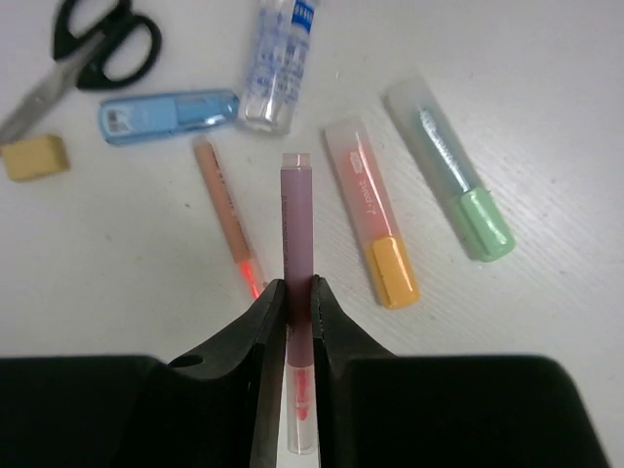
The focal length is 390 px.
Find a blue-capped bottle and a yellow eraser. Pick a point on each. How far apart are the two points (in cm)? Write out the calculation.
Blue-capped bottle: at (269, 97), depth ≈ 20.9 cm
Yellow eraser: at (35, 158), depth ≈ 23.0 cm
Offset in the image plane ≈ 14.7 cm
Depth offset = 23.0 - 20.9 = 2.1 cm
Straight-line distance = √(offset in the image plane² + depth offset²) = √(14.7² + 2.1²) = 14.8 cm
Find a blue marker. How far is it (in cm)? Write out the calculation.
Pixel: (137, 119)
Opposite edges: (99, 125), (238, 103)
Size in pixels = √((238 - 99)² + (125 - 103)²) = 141 px
True size ≈ 8.3 cm
Distance from the camera = focal length · true size / size in pixels = 390 · 8.3 / 141 = 23.0 cm
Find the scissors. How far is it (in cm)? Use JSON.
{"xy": [81, 58], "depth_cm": 23.0}
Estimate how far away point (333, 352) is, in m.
0.078
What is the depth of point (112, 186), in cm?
24.1
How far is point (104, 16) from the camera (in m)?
0.226
